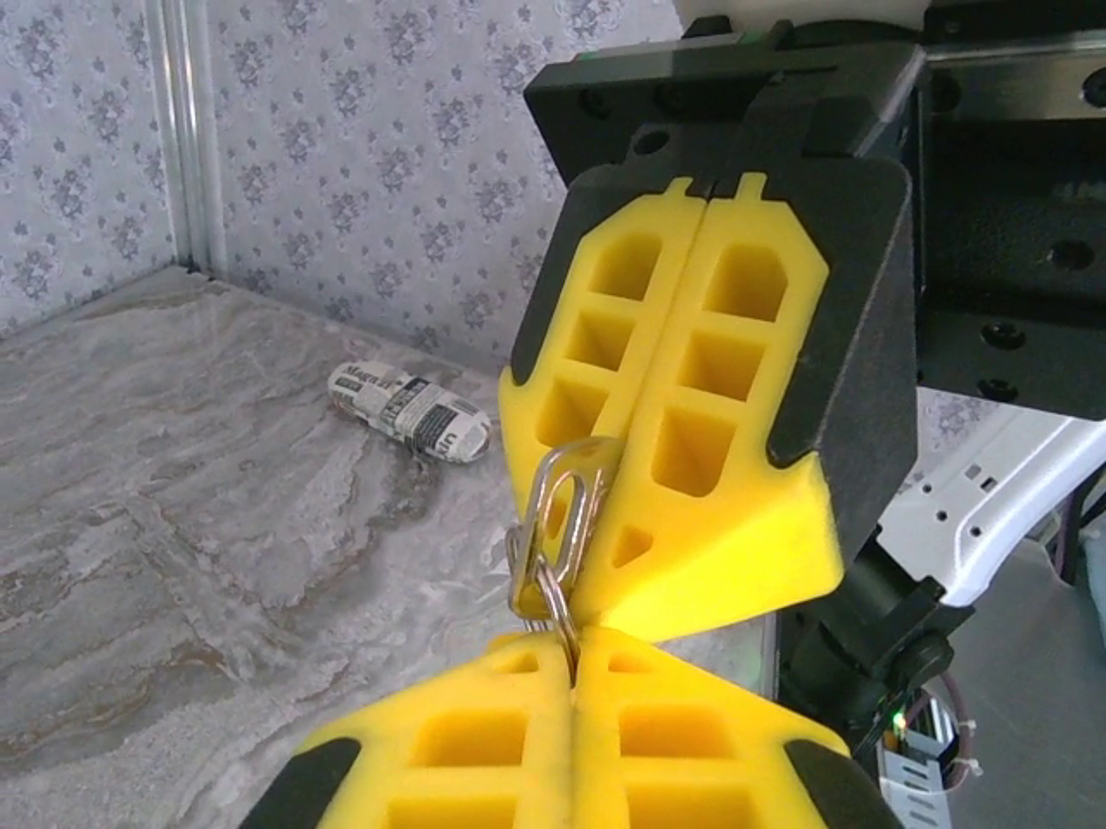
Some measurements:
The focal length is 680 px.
Teleop here, how wide is the small crumpled black-and-white wrapper at pixel (410, 410) so I can set the jaws?
[1] 11.3 centimetres
[2] 2.0 centimetres
[3] 6.3 centimetres
[4] 3.5 centimetres
[3]
between the small crumpled black-and-white wrapper at pixel (410, 410) and the flat silvery key at pixel (579, 489) which is further from camera
[1] the small crumpled black-and-white wrapper
[2] the flat silvery key
[1]
What's the spatial distance between the flat silvery key at pixel (579, 489) and the small crumpled black-and-white wrapper at pixel (410, 410)?
[1] 109.8 centimetres
[2] 12.5 centimetres
[3] 53.2 centimetres
[4] 25.8 centimetres
[3]
Determine the length of the small crumpled black-and-white wrapper at pixel (410, 410).
[1] 24.7 centimetres
[2] 37.1 centimetres
[3] 55.8 centimetres
[4] 16.4 centimetres
[4]
